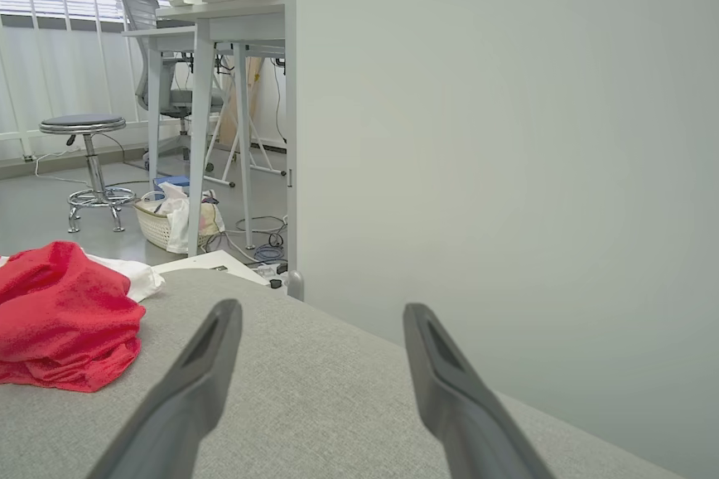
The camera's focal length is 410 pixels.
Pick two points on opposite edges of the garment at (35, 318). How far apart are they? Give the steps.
Physical size ≈ 13.1 cm
Edge pixels: (34, 384), (38, 249)
Apparent size = √((38 − 34)² + (384 − 249)²) = 135 px
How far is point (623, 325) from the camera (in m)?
0.462
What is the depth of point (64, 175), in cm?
266.4
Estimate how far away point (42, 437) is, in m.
0.314
